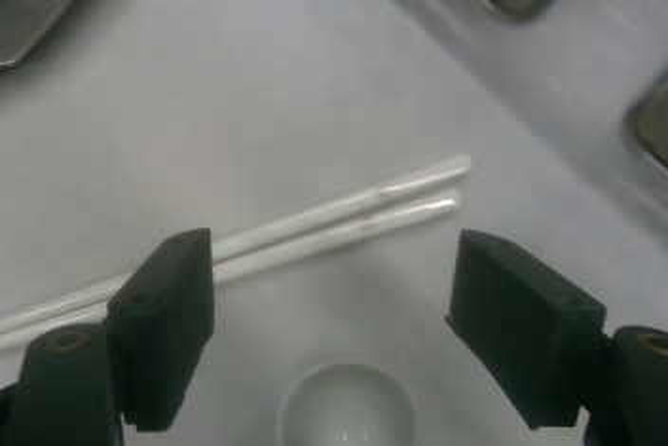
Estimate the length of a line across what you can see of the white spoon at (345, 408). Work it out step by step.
True span ~ 4.5 cm
Opposite edges: (281, 408), (414, 408)
Span in pixels = 414 - 281 = 133 px
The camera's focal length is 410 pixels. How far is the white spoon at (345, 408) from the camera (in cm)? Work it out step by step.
Distance from the camera = focal length * true span / span in pixels = 410 * 4.5 / 133 = 13.9 cm
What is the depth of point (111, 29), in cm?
15.4
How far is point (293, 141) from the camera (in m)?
0.149
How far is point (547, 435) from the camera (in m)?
0.137
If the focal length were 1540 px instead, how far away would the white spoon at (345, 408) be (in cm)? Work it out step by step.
Distance from the camera = focal length * true span / span in pixels = 1540 * 4.5 / 133 = 52.1 cm
